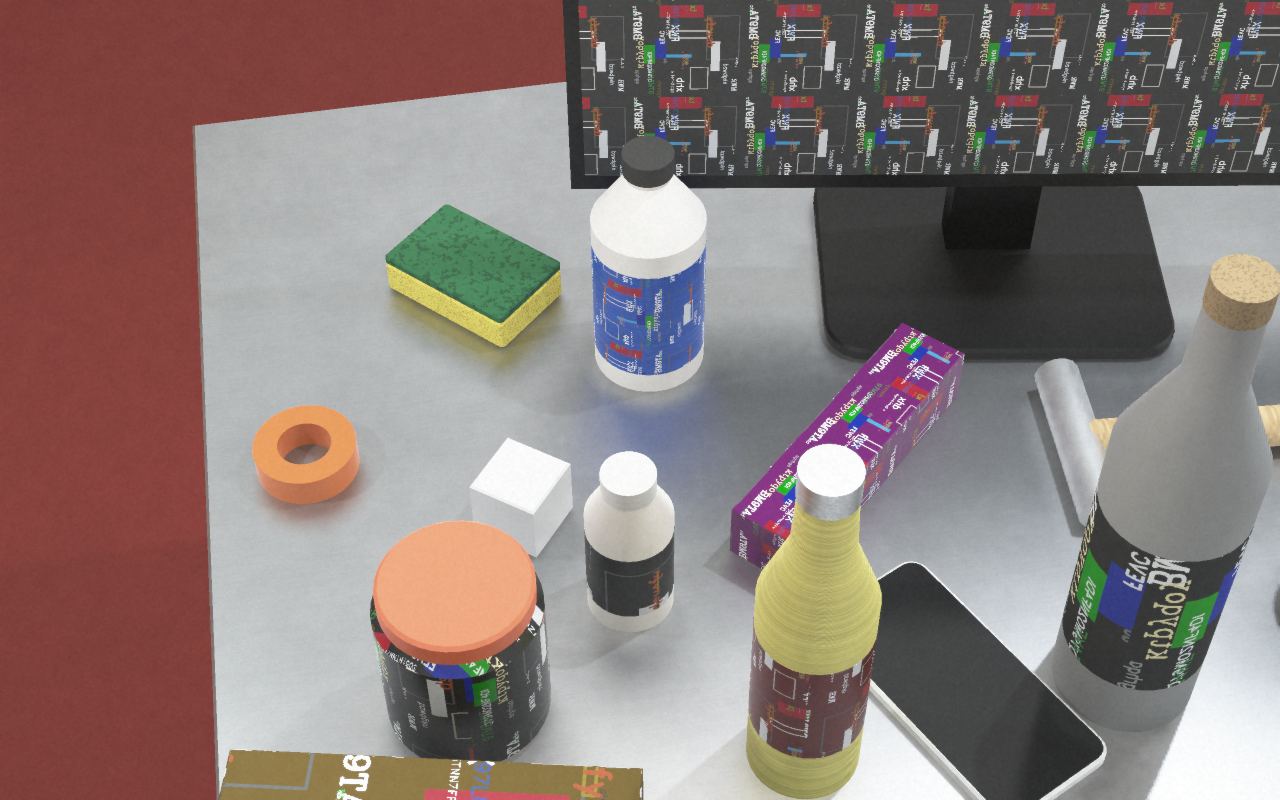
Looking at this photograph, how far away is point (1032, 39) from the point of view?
112.6 cm

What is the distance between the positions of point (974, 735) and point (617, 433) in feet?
0.949

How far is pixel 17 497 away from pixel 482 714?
3.595ft

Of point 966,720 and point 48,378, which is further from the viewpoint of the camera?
point 48,378

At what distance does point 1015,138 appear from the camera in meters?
1.182

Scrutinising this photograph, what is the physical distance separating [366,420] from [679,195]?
24.0 centimetres

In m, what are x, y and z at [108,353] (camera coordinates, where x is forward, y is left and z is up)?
(2.061, 0.564, 0.049)

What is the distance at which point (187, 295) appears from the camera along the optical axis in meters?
2.118

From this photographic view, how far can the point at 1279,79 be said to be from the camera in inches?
45.18

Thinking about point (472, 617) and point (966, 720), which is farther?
point (966, 720)

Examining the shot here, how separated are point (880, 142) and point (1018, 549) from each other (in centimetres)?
26.2

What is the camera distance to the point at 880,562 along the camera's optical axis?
1109 millimetres

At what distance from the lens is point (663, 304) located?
114.2cm

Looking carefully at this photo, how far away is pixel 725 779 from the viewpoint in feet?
3.332

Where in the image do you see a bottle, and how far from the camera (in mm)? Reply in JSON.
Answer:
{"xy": [1171, 517], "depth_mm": 901}

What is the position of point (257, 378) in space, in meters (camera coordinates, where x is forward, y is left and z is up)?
(1.208, 0.238, 0.013)

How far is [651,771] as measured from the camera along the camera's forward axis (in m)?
1.019

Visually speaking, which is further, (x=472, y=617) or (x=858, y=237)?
(x=858, y=237)
